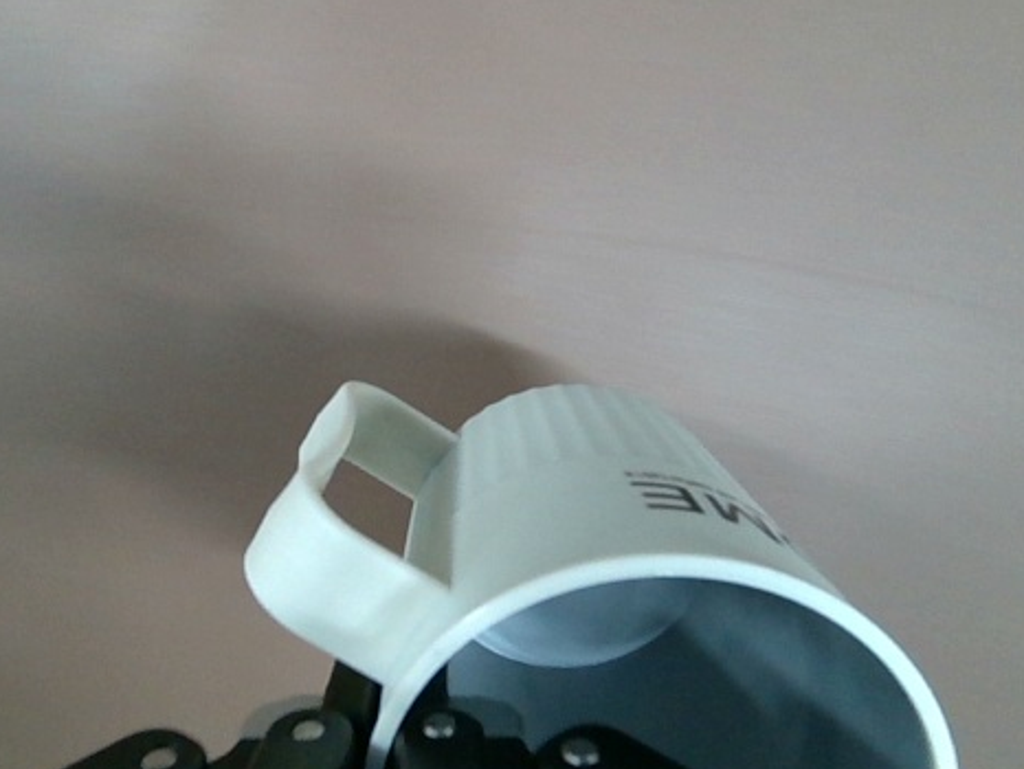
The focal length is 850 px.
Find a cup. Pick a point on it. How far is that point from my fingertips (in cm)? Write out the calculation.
Where the fingertips would meet: pixel (397, 655), depth ≈ 16.4 cm
Cup: pixel (587, 574), depth ≈ 11.1 cm
Ahead = object depth - fingertip depth = 11.1 - 16.4 = -5.3 cm
Right of the fingertips ≈ 2.8 cm
Down from the fingertips ≈ -3.0 cm
Distance = √(ahead² + right² + down²) = √((-5.3)² + 2.8² + (-3.0)²) = 6.7 cm
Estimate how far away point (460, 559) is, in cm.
13.0
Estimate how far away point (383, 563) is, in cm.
12.3
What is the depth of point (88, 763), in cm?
10.9
